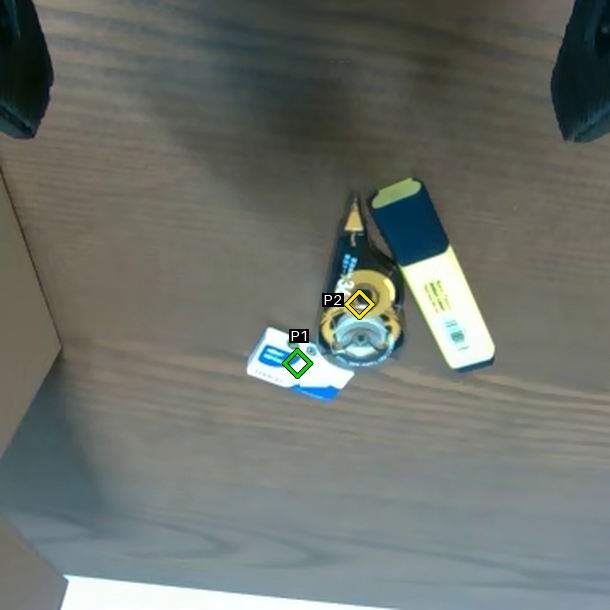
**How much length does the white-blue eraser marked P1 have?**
5.5 centimeters

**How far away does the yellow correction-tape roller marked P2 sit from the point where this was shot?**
27.0 centimeters

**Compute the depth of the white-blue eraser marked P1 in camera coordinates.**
30.1 centimeters

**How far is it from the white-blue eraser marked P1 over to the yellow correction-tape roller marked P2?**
5.5 centimeters

